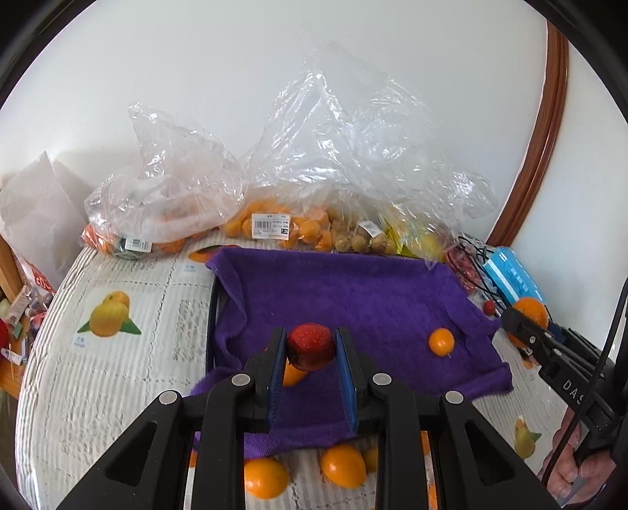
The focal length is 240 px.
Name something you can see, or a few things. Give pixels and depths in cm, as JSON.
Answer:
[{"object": "red fruit", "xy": [310, 346], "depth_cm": 10.8}, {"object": "bench", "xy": [117, 353], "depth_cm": 17.3}, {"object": "purple towel", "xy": [353, 286], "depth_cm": 31.7}]

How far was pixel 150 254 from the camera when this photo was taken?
0.862 feet

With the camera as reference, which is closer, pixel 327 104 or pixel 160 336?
pixel 327 104

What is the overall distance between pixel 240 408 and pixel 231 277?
200mm

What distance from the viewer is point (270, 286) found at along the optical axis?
285 mm

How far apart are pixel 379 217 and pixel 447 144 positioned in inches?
9.63

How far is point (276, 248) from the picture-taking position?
346 millimetres

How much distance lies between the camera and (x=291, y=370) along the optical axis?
184 mm

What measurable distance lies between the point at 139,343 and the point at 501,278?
1.901 feet

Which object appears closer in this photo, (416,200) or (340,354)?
(340,354)

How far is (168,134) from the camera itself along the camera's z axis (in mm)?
178

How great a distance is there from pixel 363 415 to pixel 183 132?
0.25 metres

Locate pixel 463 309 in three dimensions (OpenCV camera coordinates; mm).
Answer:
(215, 53, 288)

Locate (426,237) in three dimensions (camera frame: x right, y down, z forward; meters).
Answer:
(0.159, -0.047, 0.299)

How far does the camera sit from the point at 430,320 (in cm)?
29.6

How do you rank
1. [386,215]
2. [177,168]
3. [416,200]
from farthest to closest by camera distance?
[386,215] > [416,200] > [177,168]

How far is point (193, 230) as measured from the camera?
220mm

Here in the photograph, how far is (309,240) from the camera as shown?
13.68 inches
